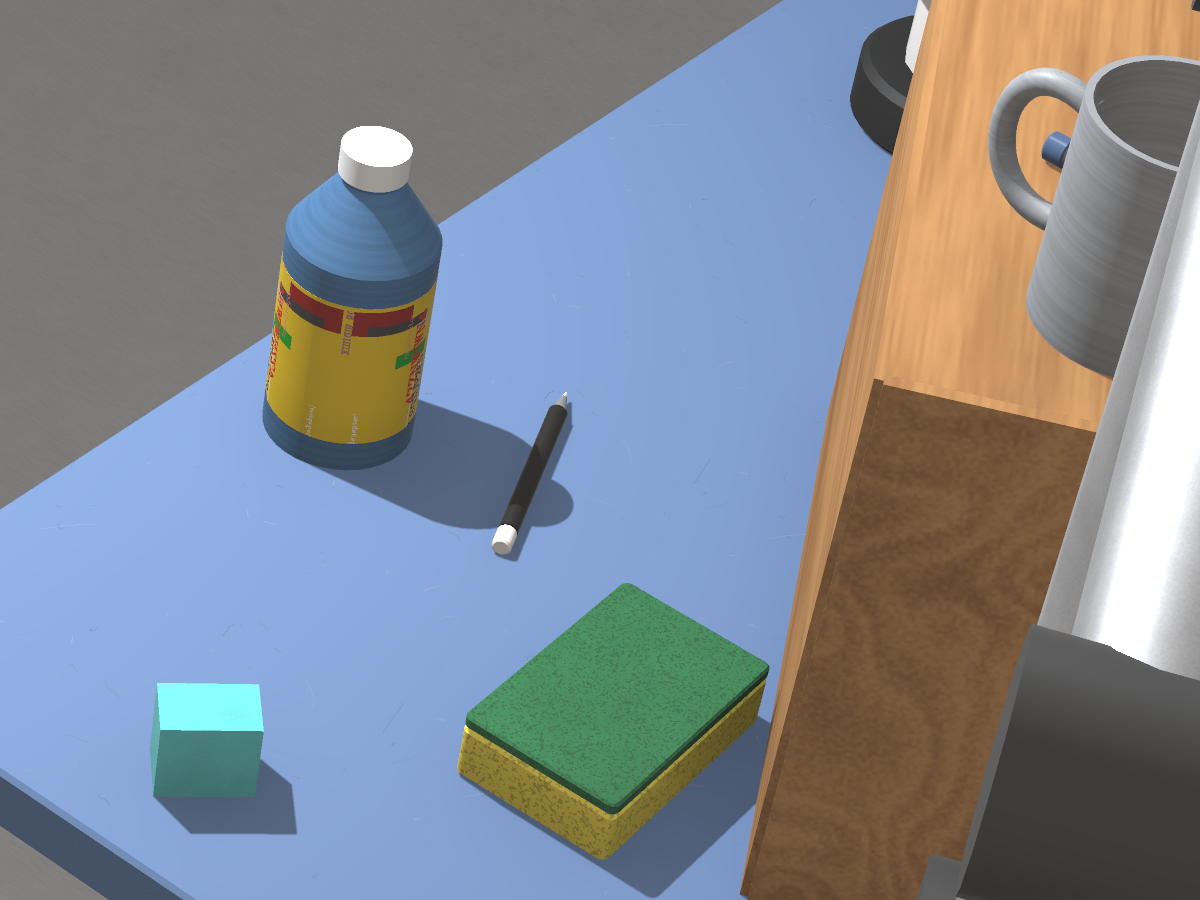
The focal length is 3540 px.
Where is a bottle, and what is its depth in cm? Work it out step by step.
Location: (353, 310)
Endpoints: (328, 468), (380, 127)
Apparent size = √((380 − 328)² + (468 − 127)²) = 345 px
Actual size ≈ 15.6 cm
Depth = focal length × actual size ÷ apparent size = 3540 × 15.6 ÷ 345 = 160.1 cm
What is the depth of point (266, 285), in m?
3.056
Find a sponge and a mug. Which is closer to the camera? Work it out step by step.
Sponge: pixel (612, 719), depth ≈ 140.1 cm
Mug: pixel (1098, 194), depth ≈ 121.3 cm
Depths: 121.3 < 140.1
Answer: mug
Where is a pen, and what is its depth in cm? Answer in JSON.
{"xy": [530, 477], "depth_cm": 154.7}
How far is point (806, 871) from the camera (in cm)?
136.5
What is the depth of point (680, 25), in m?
3.491
